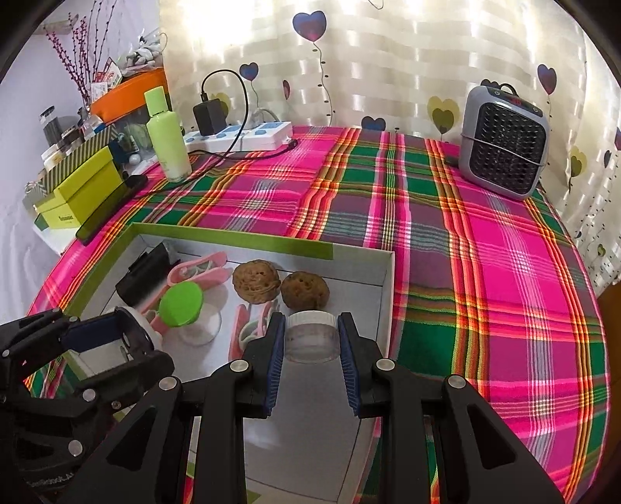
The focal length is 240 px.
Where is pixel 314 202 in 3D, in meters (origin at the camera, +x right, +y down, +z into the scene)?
(0.006, -0.055, 0.227)

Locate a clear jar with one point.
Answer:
(311,336)

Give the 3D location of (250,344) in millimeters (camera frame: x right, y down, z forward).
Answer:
(-24, 34, 92)

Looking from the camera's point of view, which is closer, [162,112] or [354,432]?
[354,432]

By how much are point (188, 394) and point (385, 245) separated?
0.558 feet

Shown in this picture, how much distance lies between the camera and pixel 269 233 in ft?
0.677

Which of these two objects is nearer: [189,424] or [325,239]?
[189,424]

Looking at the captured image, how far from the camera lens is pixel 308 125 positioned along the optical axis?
0.429 meters

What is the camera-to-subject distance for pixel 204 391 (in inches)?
2.68

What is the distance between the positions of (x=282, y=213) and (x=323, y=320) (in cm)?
14.3

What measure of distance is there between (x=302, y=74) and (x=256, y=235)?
1.277ft

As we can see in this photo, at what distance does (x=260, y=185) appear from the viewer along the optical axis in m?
0.261

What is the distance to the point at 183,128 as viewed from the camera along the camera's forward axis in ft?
1.531

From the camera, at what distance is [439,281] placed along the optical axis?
15.7cm

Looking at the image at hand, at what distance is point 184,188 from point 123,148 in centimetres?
37.7

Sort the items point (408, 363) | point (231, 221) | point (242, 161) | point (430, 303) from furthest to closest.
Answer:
1. point (242, 161)
2. point (231, 221)
3. point (430, 303)
4. point (408, 363)

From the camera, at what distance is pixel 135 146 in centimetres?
42.0

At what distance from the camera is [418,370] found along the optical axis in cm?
11.9
